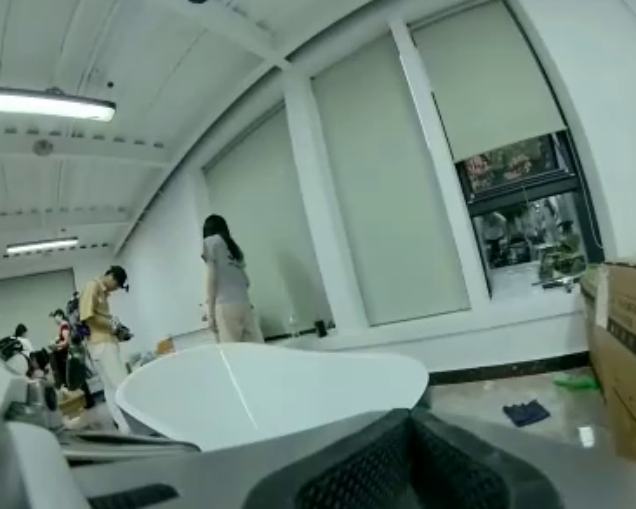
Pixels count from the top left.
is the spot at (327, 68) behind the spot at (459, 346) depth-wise Yes
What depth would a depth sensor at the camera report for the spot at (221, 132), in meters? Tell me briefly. The depth is 2.80 m.
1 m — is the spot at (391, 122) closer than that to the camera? No
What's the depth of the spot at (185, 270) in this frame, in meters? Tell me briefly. It's about 3.36 m away.
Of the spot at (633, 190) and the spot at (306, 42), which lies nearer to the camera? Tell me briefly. the spot at (633, 190)
